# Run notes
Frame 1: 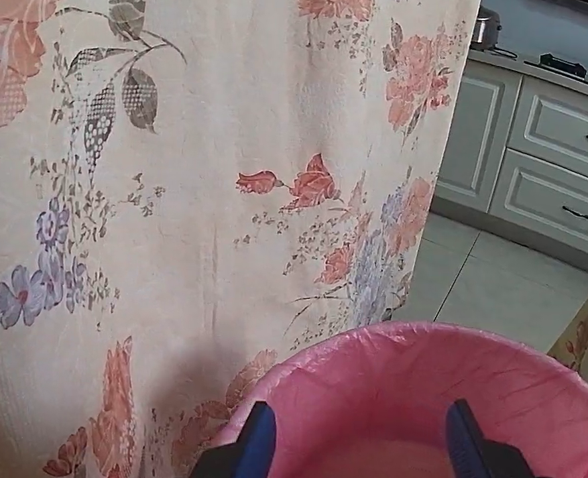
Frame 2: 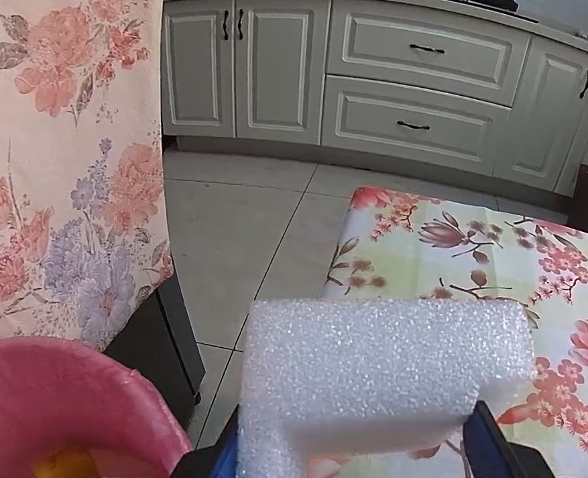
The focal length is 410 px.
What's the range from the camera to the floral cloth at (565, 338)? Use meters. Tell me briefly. The camera is 0.287 m from the floral cloth at (565, 338).
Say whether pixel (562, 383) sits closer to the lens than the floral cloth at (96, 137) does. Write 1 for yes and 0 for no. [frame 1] 0
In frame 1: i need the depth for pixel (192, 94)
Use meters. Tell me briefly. The camera is 0.200 m from pixel (192, 94).
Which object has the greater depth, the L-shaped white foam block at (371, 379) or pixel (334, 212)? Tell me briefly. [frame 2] It's pixel (334, 212).
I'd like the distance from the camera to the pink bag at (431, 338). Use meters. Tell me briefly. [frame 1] Close to 0.243 m.
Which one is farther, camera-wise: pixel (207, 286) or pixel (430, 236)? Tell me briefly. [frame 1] Pixel (430, 236), by depth.
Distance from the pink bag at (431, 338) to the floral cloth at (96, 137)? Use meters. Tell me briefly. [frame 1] Looks like 0.218 m.
